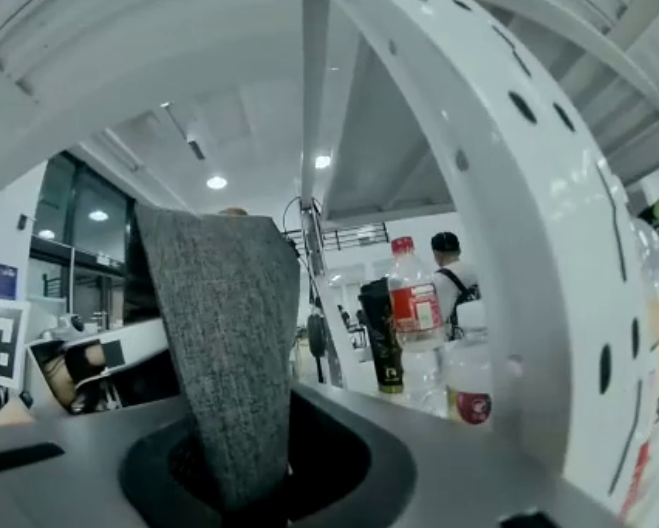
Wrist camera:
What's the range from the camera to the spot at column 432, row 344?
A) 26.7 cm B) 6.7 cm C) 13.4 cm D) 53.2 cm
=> A)
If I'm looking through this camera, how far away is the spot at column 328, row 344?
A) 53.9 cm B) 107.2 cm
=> A)
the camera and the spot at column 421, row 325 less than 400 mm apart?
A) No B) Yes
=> B)
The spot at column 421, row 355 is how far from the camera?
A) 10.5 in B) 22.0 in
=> A)
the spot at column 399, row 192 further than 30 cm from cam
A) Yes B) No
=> A)
